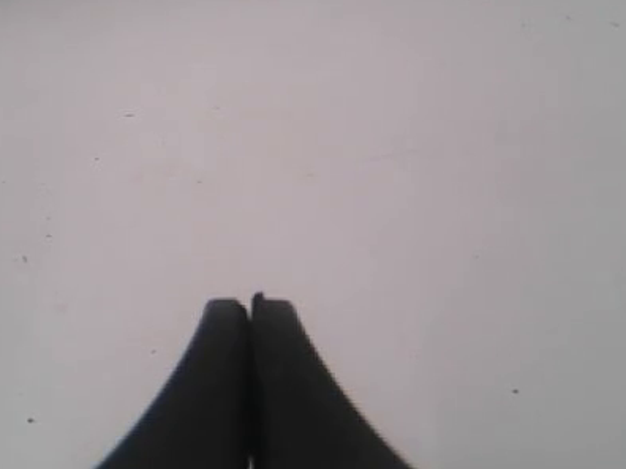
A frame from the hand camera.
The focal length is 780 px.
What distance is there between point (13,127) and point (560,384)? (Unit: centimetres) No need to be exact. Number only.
26
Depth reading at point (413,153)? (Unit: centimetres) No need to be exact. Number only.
34
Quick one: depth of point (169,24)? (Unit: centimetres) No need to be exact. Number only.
42
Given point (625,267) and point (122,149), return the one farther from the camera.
point (122,149)
